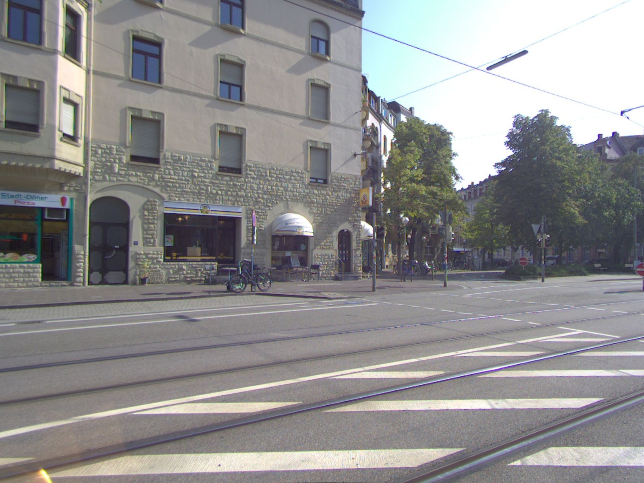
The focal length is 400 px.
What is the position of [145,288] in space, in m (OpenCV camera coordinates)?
(-6.65, 1.71, 15.10)

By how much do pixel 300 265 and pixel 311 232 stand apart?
193 cm

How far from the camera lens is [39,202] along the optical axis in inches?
607

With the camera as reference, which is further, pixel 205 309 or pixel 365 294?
pixel 365 294

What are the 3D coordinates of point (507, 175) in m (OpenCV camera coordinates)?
(15.68, -5.35, 33.22)

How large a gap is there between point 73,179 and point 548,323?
56.2 ft

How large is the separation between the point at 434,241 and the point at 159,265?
40.8 metres

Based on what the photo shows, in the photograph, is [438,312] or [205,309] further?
[205,309]

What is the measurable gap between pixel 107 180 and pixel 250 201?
6268 mm

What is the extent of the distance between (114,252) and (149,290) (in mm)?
3977

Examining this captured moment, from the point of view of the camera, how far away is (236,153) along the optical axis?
782 inches

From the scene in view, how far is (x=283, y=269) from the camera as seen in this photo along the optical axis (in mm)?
20548

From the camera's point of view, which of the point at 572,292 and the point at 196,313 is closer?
the point at 196,313

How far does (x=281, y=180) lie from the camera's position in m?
20.9

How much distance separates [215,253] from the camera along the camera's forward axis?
1987 cm

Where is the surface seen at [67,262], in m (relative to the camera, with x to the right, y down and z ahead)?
(-10.08, 0.80, 15.93)

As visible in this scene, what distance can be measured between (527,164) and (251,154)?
82.8ft

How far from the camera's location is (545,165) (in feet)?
108

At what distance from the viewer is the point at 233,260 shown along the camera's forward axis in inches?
799

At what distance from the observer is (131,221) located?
17.2m

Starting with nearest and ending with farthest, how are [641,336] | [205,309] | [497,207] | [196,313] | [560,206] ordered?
1. [641,336]
2. [196,313]
3. [205,309]
4. [560,206]
5. [497,207]

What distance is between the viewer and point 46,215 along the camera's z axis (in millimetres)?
15751

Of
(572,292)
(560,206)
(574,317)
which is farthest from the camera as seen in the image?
(560,206)
